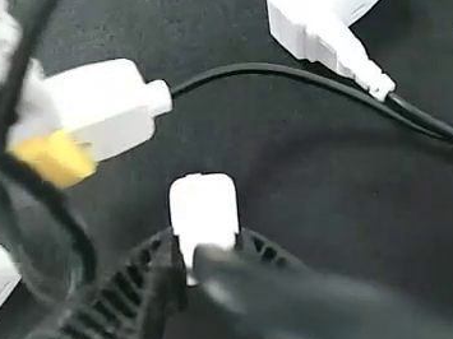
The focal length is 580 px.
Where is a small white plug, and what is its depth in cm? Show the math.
Position in the image: (103, 101)
Edge pixels: (95, 64), (133, 147)
Span in pixels = √((133 − 95)² + (147 − 64)²) = 91 px
Physical span ≈ 3.0 cm
Distance from the camera = focal length × physical span ÷ span in pixels = 580 × 3.0 ÷ 91 = 19.1 cm
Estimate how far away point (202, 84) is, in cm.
23.9
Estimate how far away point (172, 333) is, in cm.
21.2
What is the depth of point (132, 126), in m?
0.19
